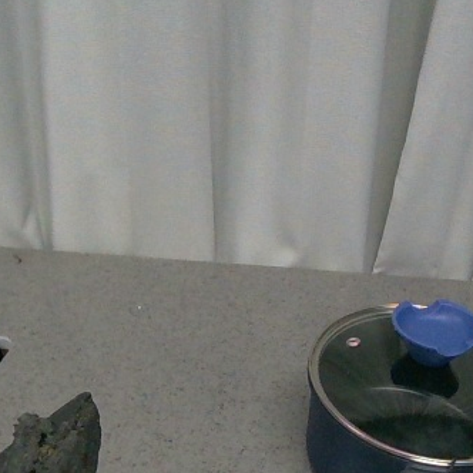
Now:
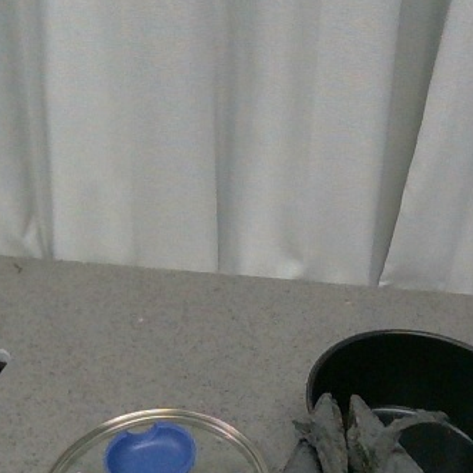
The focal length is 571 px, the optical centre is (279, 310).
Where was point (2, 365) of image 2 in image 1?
[4, 352]
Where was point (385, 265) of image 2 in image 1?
[378, 253]
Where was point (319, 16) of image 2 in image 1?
[311, 7]
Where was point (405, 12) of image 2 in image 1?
[394, 3]
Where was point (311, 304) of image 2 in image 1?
[306, 291]
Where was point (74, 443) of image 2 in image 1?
hidden
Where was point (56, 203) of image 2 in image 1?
[54, 194]
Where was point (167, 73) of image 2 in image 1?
[162, 65]
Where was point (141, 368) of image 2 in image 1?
[141, 353]
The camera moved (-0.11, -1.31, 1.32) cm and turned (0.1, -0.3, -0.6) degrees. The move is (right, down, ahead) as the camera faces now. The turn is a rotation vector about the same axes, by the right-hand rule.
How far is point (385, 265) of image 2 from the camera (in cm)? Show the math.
In image 1: (378, 253)
Lens distortion: small
Corrected for the turn = (378, 253) rotated by (-0.1, 0.3, 0.6) degrees = (382, 255)
Disparity in y = 255 - 265 = -10 px
Pixels from centre = 255 - 310 = -55 px
Depth = (focal length × move down - pixels from centre × move ahead) / disparity = (571 × (-1.31) - (-55) × 1.32) / (-10) = (-748.01 - (-72.6)) / (-10) = -675.41 / (-10) = 67.5 cm
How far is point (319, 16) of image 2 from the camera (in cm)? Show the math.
In image 1: (311, 7)
Lens distortion: small
Corrected for the turn = (311, 7) rotated by (-0.1, 0.3, 0.6) degrees = (317, 9)
Disparity in y = 9 - 16 = -7 px, too small to triangulate
Depth by eye ≈ 53.3 cm
